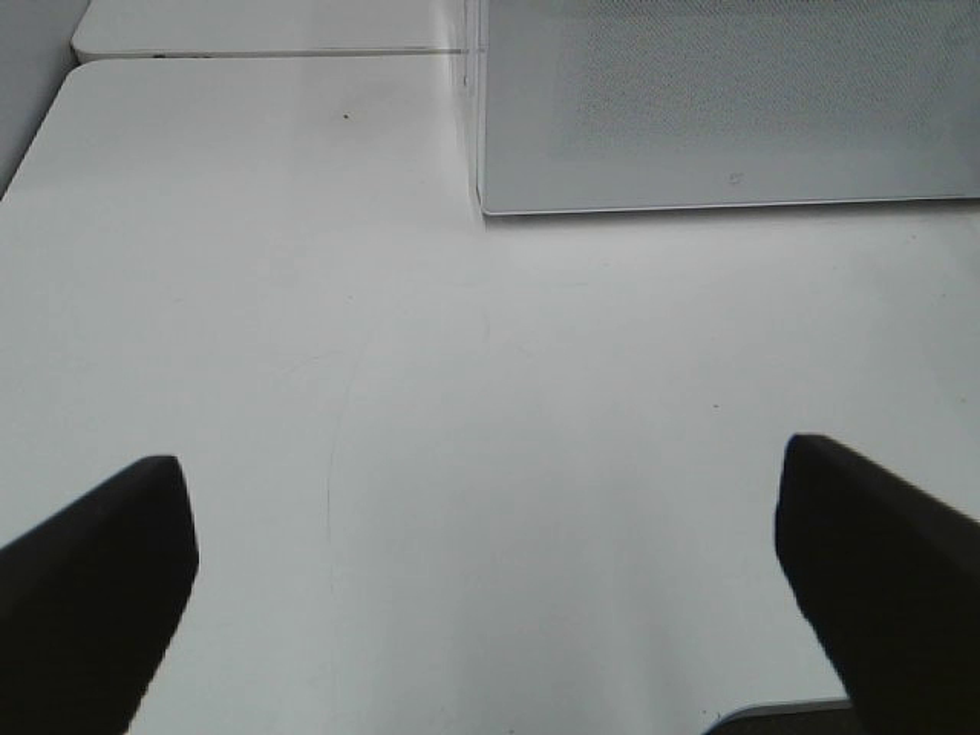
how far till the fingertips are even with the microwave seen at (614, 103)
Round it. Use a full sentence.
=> Moving straight along its axis, the tool tip reaches the level of the microwave seen at (614, 103) after 40 cm.
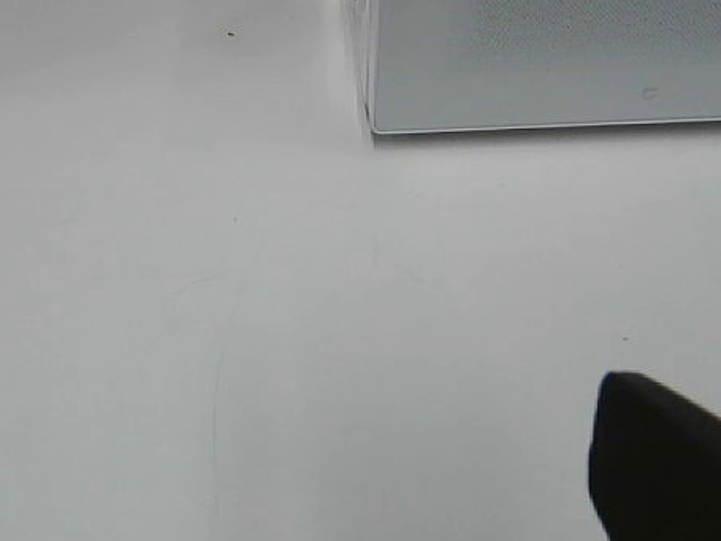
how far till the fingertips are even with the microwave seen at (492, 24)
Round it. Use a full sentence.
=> Moving straight along its axis, the tool tip reaches the level of the microwave seen at (492, 24) after 39 cm.
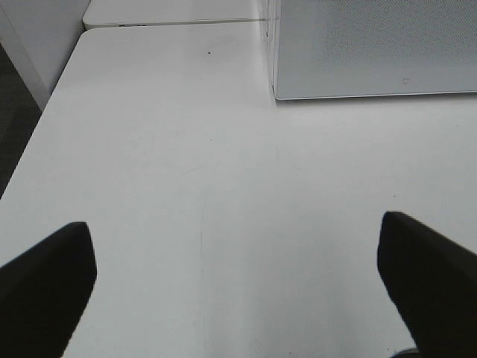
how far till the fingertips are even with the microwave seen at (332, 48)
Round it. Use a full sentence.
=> Moving straight along its axis, the tool tip reaches the level of the microwave seen at (332, 48) after 39 cm.
